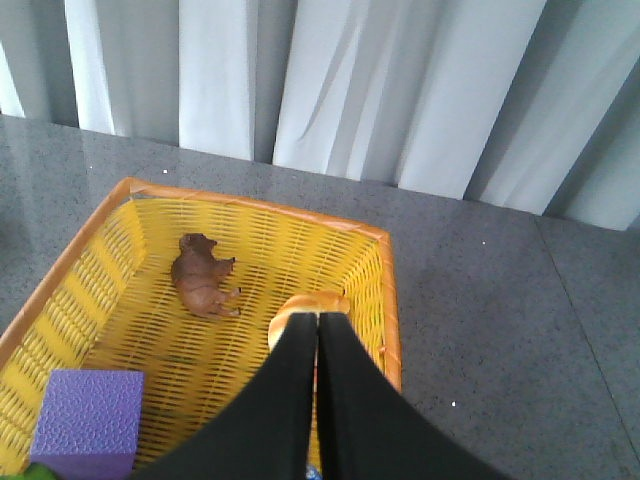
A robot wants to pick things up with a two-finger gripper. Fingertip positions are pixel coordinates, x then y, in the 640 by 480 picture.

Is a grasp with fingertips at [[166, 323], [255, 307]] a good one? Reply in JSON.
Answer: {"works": false, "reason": "slips"}

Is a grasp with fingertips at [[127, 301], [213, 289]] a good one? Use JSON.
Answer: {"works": false, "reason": "finger_hits_object"}

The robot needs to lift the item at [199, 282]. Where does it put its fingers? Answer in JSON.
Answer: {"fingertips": [[167, 293], [240, 267]]}

